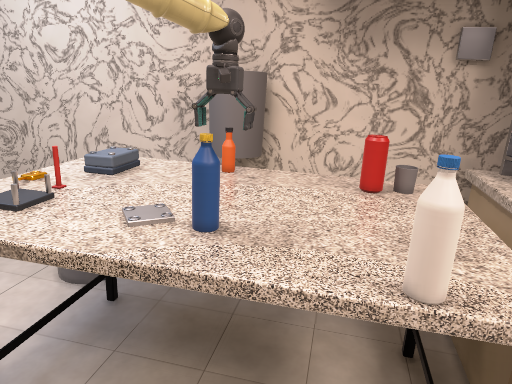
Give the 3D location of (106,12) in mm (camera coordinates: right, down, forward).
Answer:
(-897, -1077, 2226)

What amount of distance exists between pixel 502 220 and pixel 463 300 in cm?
96.8

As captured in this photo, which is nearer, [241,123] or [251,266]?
[251,266]

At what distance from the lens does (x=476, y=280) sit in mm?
807

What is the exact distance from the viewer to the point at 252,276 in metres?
0.78

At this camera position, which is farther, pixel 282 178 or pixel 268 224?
pixel 282 178

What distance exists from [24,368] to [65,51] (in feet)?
6.00

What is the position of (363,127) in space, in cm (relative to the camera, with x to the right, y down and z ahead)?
(59.6, -35.7, 205.6)

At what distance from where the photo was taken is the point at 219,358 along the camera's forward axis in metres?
1.74

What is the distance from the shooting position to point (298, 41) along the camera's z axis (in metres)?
2.02

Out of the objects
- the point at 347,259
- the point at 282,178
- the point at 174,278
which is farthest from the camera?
the point at 282,178

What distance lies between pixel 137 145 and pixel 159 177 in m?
0.98

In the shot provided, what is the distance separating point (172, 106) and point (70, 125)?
762 mm

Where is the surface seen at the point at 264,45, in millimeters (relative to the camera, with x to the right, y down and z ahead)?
(47, -815, 2064)

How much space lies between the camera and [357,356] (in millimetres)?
1789

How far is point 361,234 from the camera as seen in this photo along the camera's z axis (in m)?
1.03

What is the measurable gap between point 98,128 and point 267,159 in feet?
3.77

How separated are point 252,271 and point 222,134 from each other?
1280 millimetres

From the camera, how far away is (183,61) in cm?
219.5

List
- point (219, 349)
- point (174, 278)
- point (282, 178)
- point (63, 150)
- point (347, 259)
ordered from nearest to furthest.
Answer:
point (174, 278), point (347, 259), point (282, 178), point (219, 349), point (63, 150)

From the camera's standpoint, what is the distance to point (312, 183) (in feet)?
5.09

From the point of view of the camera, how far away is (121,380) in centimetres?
158.3

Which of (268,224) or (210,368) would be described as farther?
(210,368)
